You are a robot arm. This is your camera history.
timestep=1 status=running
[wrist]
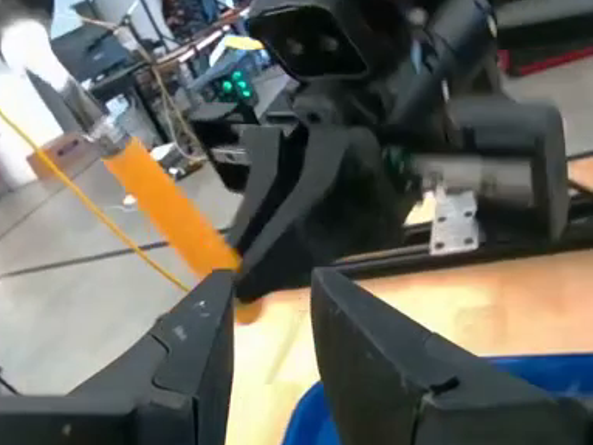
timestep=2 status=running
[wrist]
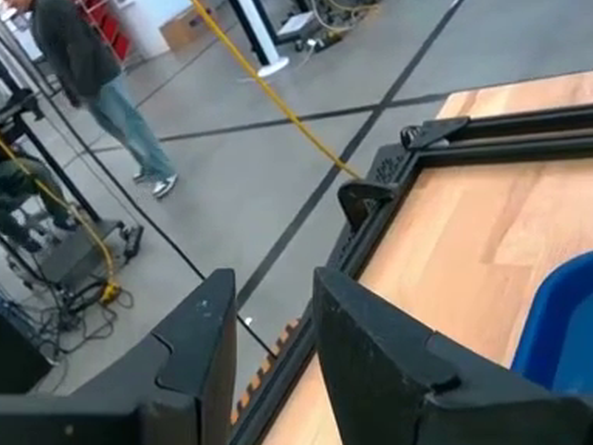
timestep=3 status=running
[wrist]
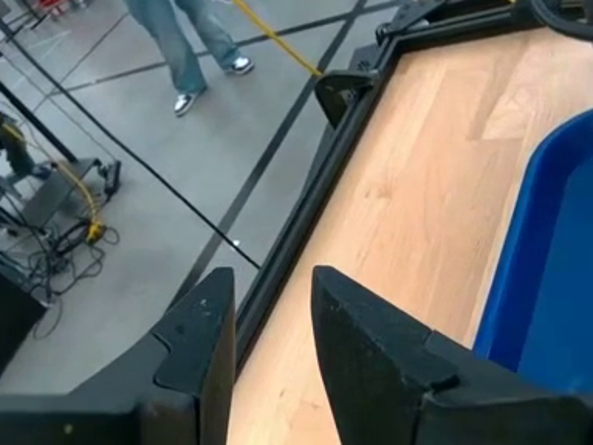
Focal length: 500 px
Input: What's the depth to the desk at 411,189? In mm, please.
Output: approx. 452 mm
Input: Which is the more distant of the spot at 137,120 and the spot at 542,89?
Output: the spot at 137,120
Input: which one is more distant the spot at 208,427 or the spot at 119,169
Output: the spot at 119,169
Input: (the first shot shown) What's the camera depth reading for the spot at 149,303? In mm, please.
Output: approx. 2645 mm
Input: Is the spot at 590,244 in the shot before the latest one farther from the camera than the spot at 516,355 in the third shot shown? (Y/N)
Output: Y
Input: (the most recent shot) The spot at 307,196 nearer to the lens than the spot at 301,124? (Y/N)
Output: Y
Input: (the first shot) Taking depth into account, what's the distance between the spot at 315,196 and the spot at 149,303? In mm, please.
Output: approx. 2613 mm
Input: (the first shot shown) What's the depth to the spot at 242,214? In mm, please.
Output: approx. 210 mm
